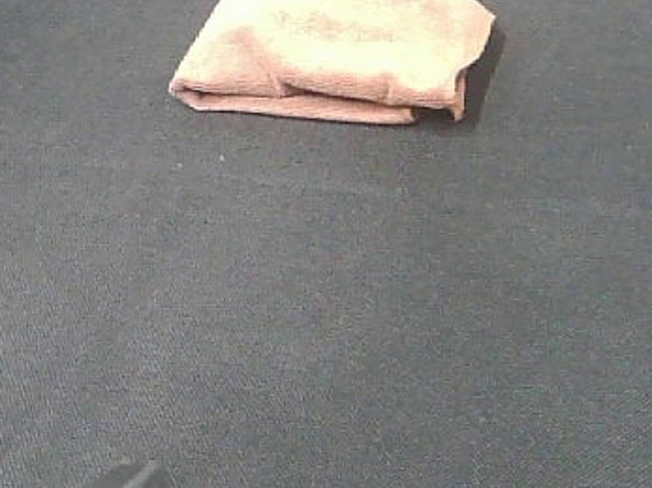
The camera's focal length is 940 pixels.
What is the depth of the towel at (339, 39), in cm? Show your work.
Actual size ≈ 16.9 cm
Edge pixels: (202, 29), (481, 51)
Apparent size = sqrt((481 - 202)^2 + (51 - 29)^2) = 280 px
Distance from the camera = focal length * actual size / apparent size = 940 * 16.9 / 280 = 56.7 cm
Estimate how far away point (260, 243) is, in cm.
47.9
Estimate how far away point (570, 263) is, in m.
0.46
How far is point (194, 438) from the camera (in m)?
0.41
